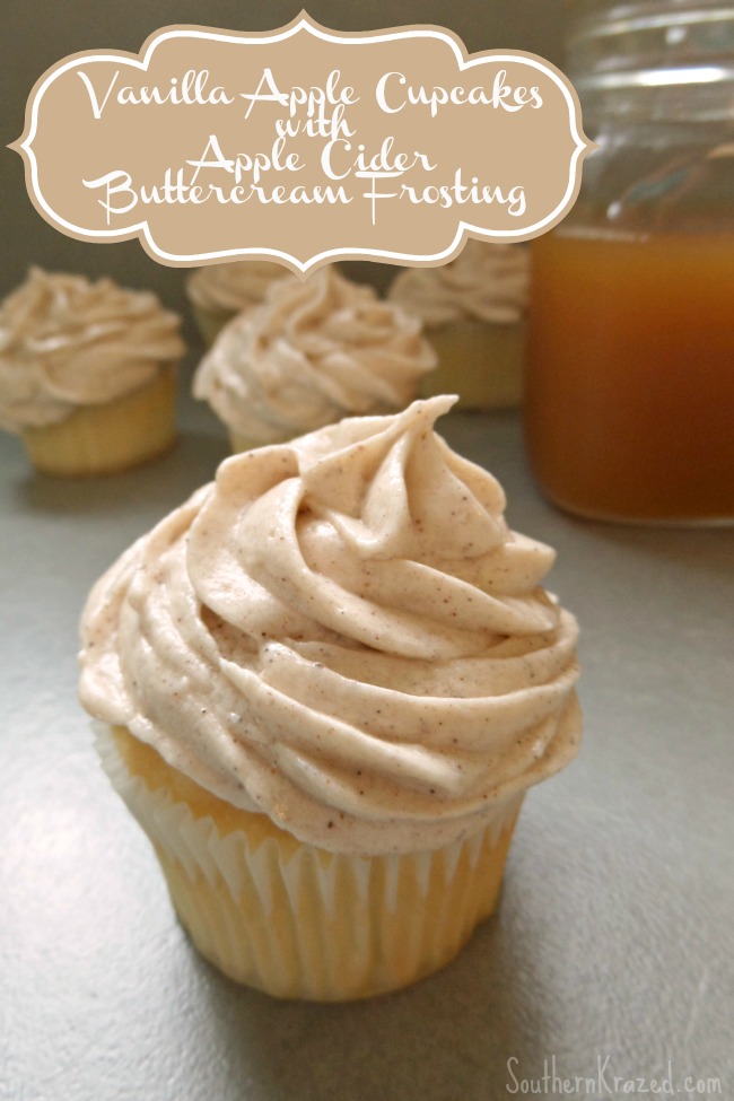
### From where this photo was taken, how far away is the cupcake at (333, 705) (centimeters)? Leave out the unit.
19.2

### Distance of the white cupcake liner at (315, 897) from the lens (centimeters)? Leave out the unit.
20.9

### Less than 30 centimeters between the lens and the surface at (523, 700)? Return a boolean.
true

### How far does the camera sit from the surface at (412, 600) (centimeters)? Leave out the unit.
20.3

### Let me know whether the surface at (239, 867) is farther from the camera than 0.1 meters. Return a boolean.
true

